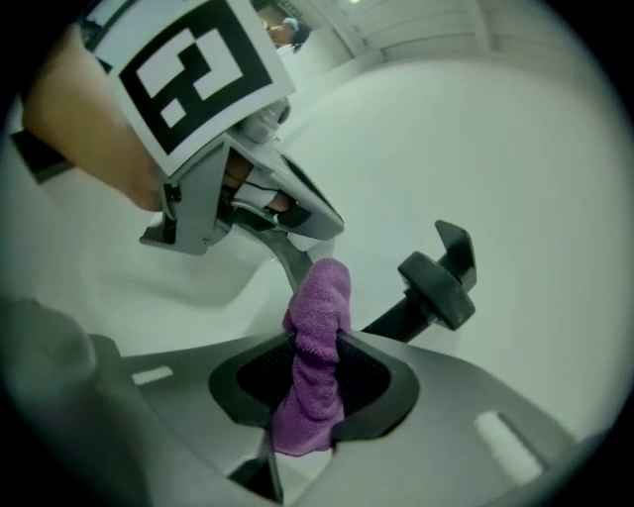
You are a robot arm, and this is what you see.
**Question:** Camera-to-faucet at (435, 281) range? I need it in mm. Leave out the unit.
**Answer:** 58

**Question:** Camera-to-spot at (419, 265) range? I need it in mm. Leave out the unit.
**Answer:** 66

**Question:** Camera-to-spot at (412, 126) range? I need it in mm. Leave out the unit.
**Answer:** 326

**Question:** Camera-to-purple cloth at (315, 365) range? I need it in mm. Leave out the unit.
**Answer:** 79

